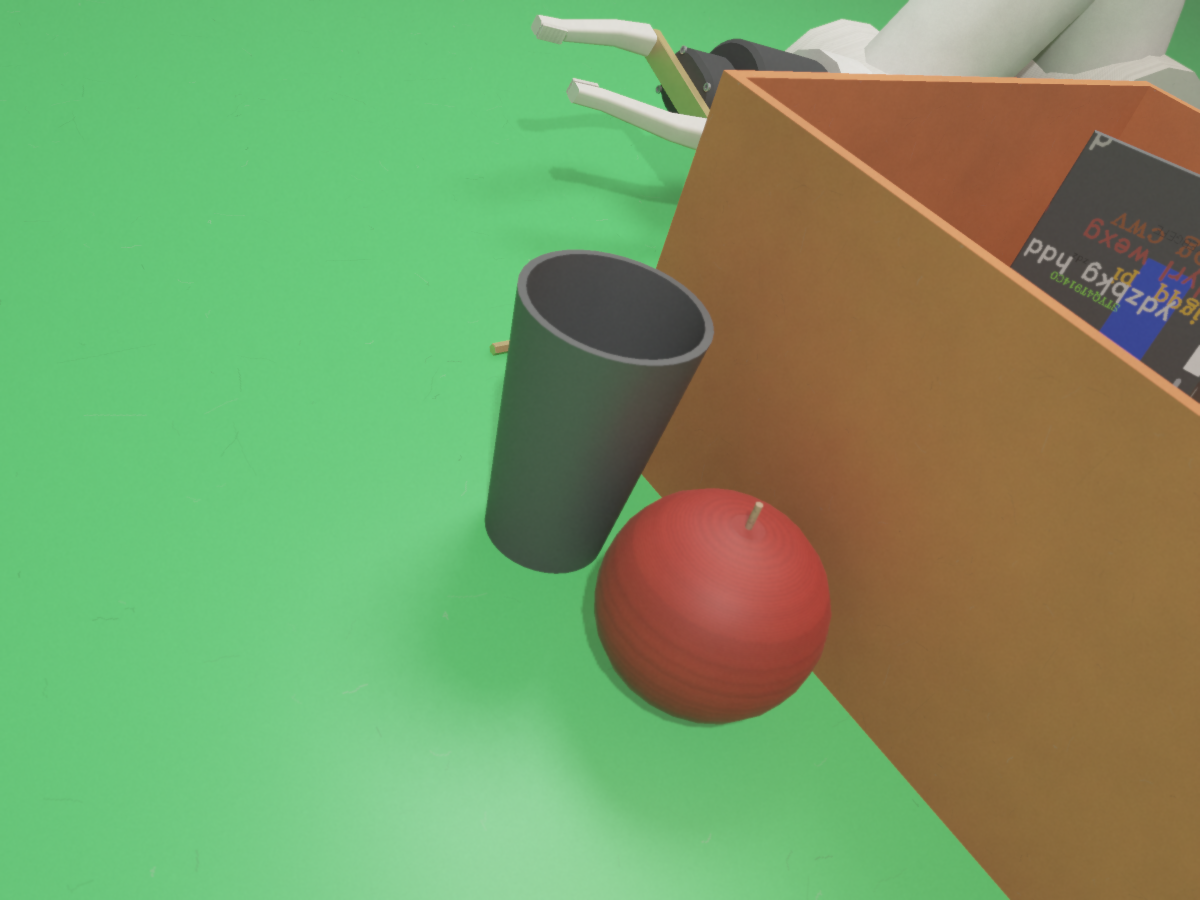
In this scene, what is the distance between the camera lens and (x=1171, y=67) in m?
0.669

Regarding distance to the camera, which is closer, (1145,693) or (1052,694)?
(1145,693)

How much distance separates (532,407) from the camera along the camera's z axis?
0.363 m

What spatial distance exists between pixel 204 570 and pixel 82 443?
0.078m

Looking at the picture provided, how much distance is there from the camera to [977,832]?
1.180 ft

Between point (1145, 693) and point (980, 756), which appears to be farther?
point (980, 756)

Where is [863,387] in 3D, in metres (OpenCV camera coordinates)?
(0.089, -0.021, 0.364)

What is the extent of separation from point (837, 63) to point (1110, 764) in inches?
19.11

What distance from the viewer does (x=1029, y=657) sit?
331mm

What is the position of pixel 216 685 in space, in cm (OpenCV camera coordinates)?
(-12.0, 7.4, 33.7)

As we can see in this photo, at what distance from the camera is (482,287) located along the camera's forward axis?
1.832 feet

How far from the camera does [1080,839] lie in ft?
1.077

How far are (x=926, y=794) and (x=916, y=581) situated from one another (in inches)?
3.06

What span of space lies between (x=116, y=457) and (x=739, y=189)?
251 millimetres

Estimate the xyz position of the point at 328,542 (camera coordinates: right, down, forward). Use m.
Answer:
(-0.100, 0.034, 0.395)

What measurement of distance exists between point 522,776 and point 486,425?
176mm

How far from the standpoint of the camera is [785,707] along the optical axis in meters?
0.392

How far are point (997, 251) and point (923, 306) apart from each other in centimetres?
27.2

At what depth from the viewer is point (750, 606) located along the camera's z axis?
0.331 m

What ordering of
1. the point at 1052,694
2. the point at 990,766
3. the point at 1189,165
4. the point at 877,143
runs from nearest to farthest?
1. the point at 1052,694
2. the point at 990,766
3. the point at 877,143
4. the point at 1189,165

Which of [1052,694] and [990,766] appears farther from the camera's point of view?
[990,766]

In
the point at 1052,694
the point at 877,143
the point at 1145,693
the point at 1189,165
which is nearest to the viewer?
the point at 1145,693

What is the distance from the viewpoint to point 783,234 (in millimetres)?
381
